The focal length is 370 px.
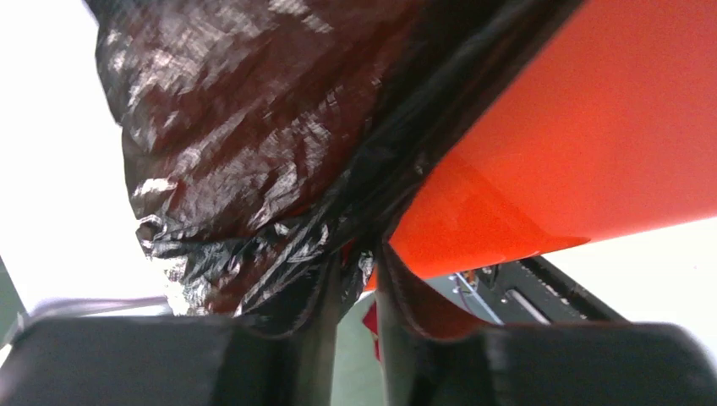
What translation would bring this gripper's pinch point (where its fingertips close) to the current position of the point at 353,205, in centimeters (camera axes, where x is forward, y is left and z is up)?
(-2.6, 0.1, 1.6)

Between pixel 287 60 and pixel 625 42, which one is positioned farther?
pixel 625 42

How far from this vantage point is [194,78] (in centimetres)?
10.3

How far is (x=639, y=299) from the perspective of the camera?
1.194 feet

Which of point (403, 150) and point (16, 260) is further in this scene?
point (16, 260)

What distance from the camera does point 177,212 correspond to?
116 millimetres

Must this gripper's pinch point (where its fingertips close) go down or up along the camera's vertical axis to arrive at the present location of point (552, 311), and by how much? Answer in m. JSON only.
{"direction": "down", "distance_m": 0.128}

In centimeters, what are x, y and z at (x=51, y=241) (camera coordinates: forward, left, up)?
(79.5, 68.5, -8.4)

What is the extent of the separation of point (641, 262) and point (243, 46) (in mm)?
416

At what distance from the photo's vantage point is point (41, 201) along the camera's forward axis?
2.497 feet

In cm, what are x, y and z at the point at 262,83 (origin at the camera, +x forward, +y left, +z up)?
(10.5, 2.9, 3.5)

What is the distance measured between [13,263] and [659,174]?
3.622 ft

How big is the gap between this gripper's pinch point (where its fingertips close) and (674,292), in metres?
0.347

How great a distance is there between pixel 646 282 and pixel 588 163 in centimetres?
23.7

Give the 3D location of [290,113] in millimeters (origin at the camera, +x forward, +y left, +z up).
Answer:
(111, 22, 27)

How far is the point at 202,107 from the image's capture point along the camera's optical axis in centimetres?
10.7

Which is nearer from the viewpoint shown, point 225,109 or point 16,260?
point 225,109

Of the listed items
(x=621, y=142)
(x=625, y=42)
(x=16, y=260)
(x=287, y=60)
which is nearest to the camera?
(x=287, y=60)

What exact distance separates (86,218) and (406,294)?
0.948 m

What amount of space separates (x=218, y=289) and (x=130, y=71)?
2.82 inches

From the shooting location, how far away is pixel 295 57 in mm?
103

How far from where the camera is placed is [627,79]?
0.564 ft

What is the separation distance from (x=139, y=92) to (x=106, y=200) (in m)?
0.859

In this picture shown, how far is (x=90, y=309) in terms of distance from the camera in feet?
2.834

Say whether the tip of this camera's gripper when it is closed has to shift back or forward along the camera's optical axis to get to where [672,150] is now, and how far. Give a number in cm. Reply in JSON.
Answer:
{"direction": "forward", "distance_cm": 5.4}

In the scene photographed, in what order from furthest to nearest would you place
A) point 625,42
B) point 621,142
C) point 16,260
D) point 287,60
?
point 16,260 > point 621,142 > point 625,42 > point 287,60

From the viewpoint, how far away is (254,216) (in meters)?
0.118
